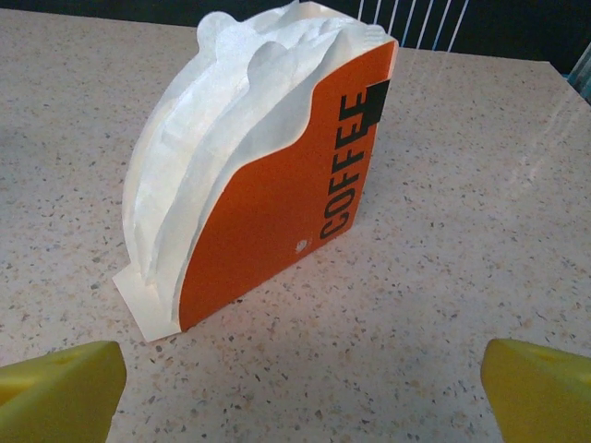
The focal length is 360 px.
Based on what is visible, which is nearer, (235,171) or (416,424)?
(235,171)

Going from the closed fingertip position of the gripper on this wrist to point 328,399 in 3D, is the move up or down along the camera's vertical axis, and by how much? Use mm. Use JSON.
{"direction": "down", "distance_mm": 41}

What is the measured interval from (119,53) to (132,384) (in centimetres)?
33.1

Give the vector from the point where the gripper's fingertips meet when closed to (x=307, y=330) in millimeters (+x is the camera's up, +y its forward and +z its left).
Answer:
(-17, 84, -4)

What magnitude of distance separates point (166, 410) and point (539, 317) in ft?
0.627

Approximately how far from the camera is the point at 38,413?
0.214ft

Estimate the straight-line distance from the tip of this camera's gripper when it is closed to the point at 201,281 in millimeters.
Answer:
75

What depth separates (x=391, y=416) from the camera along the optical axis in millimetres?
154

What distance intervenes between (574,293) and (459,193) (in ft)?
0.296

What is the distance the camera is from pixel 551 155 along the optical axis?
294 mm

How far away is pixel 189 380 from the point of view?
158mm

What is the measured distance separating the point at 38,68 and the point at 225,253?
30.8cm

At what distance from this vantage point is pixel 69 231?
207mm

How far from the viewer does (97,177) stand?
23.7 centimetres

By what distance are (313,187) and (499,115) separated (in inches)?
10.16

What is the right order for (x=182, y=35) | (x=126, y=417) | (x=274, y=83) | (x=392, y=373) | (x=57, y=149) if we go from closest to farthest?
(x=274, y=83) → (x=126, y=417) → (x=392, y=373) → (x=57, y=149) → (x=182, y=35)

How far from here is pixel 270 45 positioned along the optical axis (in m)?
0.125

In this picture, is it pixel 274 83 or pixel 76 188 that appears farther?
pixel 76 188

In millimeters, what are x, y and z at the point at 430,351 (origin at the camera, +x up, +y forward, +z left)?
(-61, 175, -65)

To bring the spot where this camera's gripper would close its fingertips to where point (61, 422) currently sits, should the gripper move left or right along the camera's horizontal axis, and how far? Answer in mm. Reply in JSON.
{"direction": "left", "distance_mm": 48}

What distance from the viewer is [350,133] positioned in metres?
0.159

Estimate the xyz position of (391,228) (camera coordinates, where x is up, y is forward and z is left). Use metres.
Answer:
(-0.002, 0.227, -0.059)

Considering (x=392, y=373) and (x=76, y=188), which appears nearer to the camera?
(x=392, y=373)

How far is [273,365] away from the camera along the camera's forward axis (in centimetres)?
16.5

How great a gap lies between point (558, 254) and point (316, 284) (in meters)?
0.155

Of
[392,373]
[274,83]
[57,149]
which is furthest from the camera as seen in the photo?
[57,149]

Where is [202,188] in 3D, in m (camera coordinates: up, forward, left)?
(0.013, 0.134, 0.035)
